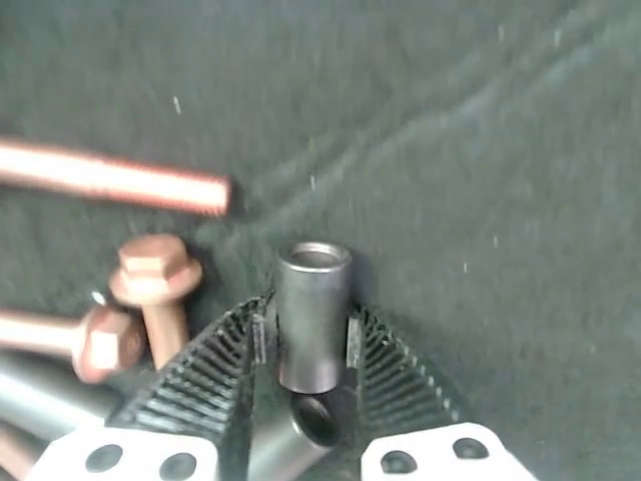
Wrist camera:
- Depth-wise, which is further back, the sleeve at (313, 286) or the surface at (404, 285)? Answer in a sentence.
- Comparing how far the sleeve at (313, 286) and the surface at (404, 285) are from the camera, the farther is the surface at (404, 285).
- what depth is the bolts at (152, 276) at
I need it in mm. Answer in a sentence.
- Along the camera's viewing axis, the bolts at (152, 276) is 139mm out.
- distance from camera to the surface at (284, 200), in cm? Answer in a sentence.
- Along the camera's viewing axis, the surface at (284, 200) is 14.1cm out.
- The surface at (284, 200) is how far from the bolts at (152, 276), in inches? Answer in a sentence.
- Taking depth into account, the bolts at (152, 276) and the surface at (284, 200) are 1.8in apart.
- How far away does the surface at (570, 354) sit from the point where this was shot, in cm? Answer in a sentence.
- The distance from the camera to the surface at (570, 354) is 14.6cm.
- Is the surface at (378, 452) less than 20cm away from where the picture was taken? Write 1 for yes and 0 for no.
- 1
